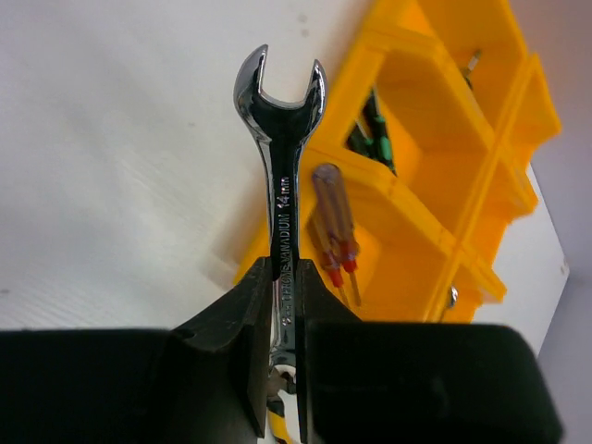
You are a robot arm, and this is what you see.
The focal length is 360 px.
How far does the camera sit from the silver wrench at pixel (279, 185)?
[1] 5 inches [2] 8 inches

1

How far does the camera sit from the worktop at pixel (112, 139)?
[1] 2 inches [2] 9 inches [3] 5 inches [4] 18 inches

2

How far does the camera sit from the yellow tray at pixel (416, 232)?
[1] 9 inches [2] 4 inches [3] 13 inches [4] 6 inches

3

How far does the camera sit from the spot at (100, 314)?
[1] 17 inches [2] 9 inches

2

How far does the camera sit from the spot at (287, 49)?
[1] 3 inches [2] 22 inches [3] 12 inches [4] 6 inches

3

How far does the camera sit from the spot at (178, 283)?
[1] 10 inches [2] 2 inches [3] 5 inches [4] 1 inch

1

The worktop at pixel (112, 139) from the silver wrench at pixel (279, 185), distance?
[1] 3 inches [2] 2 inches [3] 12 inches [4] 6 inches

4

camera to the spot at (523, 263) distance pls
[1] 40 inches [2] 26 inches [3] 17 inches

2

